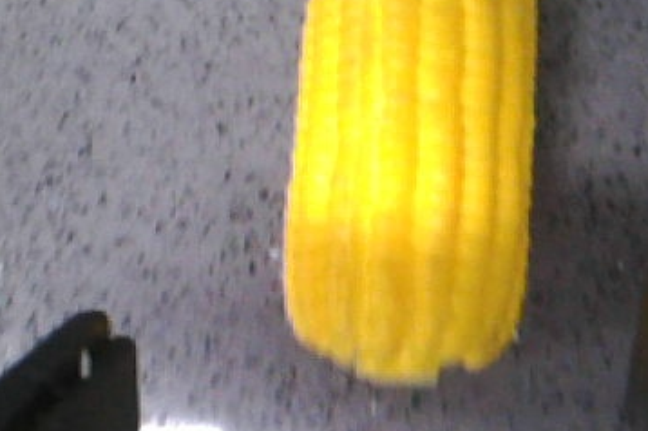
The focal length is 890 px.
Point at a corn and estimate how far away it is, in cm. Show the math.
Position in the image: (406, 256)
Opposite edges: (302, 41), (534, 51)
Apparent size = √((534 - 302)² + (51 - 41)²) = 232 px
Physical size ≈ 4.8 cm
Depth = focal length · physical size / apparent size = 890 · 4.8 / 232 = 18.4 cm
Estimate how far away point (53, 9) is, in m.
0.223
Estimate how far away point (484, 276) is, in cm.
17.4
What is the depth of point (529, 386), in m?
0.208
